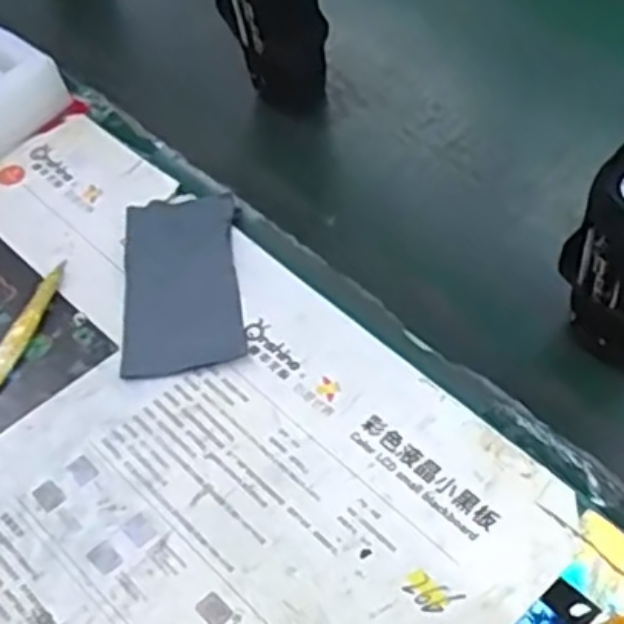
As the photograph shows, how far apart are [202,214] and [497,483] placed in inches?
11.97

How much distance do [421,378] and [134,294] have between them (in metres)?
0.214

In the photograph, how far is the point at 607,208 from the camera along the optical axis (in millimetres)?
489

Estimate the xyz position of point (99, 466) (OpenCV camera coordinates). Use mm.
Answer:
(-134, 99, 546)

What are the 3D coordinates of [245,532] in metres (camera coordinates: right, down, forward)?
(-0.040, 0.133, 0.505)

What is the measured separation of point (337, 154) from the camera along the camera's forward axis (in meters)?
0.737

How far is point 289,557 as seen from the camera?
1.616 ft

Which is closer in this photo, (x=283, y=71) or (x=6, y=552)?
(x=6, y=552)

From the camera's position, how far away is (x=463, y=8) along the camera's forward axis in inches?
37.67

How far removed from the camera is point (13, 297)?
0.641m

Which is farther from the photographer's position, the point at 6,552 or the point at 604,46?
the point at 604,46

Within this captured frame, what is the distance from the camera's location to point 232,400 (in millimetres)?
570

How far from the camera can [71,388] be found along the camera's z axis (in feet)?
1.931

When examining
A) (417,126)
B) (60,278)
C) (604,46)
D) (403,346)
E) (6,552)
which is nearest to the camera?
(6,552)

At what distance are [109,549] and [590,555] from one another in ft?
0.932

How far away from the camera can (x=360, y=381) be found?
567 millimetres

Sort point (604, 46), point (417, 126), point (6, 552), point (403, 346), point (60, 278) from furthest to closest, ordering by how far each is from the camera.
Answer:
point (604, 46)
point (417, 126)
point (60, 278)
point (403, 346)
point (6, 552)

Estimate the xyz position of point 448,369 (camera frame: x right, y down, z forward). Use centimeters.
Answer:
(9.2, 3.9, 56.8)

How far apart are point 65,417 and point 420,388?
235 mm

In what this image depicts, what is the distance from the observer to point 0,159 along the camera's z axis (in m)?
0.731

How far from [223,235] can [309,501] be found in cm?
22.4

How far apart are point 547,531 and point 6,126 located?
550 millimetres
